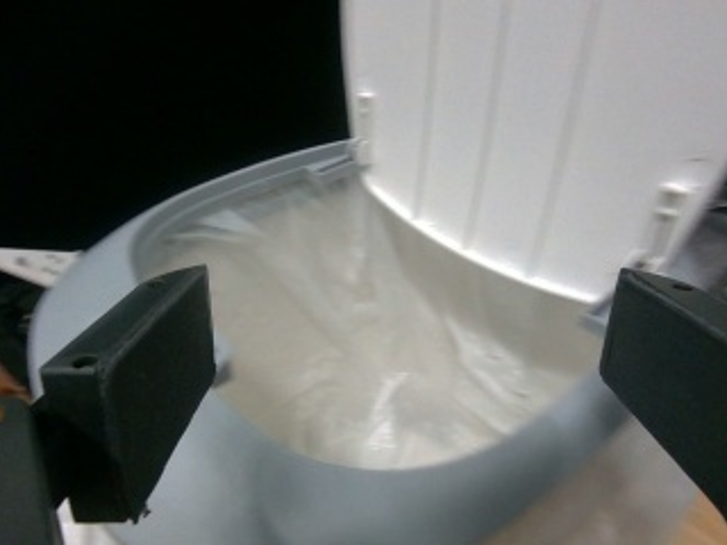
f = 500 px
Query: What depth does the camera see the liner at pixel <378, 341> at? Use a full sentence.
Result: Relative to the camera, the liner at pixel <378, 341> sits at a depth of 33.1 cm.
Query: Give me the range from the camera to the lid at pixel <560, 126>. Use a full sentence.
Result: The depth of the lid at pixel <560, 126> is 16.9 cm.
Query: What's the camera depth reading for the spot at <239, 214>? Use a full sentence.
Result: Seen from the camera, the spot at <239, 214> lies at a depth of 24.6 cm.
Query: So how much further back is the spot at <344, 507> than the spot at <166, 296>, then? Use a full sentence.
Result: In this image, the spot at <344, 507> is behind the spot at <166, 296> by roughly 2.5 cm.
